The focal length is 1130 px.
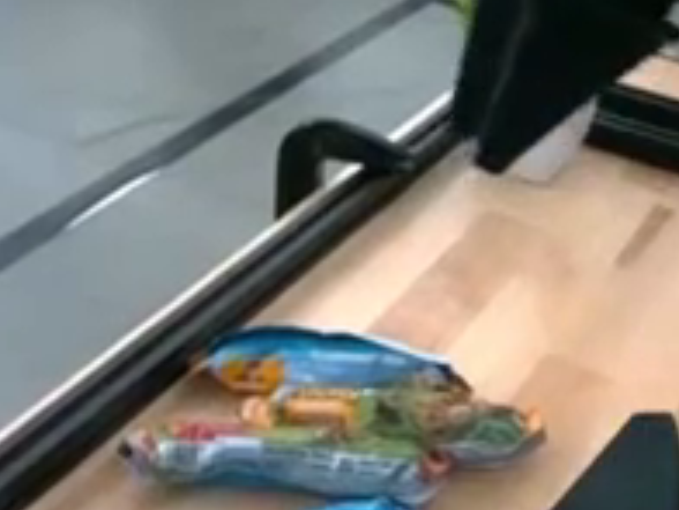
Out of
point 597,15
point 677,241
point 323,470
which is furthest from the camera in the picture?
point 677,241

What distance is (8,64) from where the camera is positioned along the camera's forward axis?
2.740 m

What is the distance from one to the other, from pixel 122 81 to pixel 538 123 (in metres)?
2.409

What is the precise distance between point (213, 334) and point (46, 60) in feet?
7.614

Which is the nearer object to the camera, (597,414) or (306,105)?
(597,414)

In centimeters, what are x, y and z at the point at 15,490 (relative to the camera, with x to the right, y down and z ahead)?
(-12.4, 9.4, 48.1)

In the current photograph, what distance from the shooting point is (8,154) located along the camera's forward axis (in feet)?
7.924

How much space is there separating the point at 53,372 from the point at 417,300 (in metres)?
1.339

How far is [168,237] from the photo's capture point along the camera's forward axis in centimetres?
216.6

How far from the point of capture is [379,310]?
1.961 ft

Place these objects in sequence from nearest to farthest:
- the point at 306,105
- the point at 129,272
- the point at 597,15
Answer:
the point at 597,15 < the point at 129,272 < the point at 306,105

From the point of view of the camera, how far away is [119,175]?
234.4 centimetres

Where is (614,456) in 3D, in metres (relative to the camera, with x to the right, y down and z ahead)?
(0.023, 0.017, 0.093)

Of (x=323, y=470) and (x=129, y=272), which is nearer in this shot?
(x=323, y=470)

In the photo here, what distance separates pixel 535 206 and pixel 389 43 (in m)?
2.273

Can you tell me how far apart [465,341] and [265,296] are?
0.347ft

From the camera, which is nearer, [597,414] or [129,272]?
[597,414]

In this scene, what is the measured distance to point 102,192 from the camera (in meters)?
2.292

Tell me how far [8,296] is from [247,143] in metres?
0.640

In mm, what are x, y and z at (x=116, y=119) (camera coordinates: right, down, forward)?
(-454, -286, 2535)

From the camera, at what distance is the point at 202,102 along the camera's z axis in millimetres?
2603

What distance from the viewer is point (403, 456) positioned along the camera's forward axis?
469 millimetres

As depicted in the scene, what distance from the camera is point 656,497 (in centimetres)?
8.1
